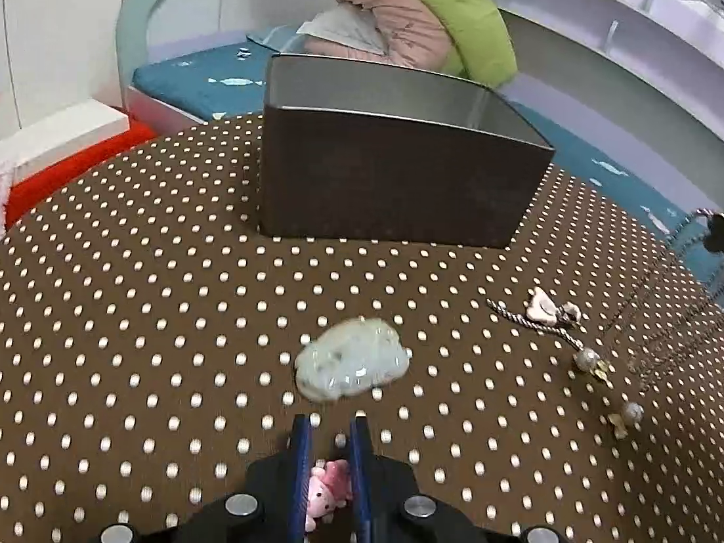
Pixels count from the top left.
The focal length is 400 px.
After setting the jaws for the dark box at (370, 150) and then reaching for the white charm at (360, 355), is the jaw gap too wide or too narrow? too wide
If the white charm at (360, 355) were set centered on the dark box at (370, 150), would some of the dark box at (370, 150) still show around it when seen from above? yes
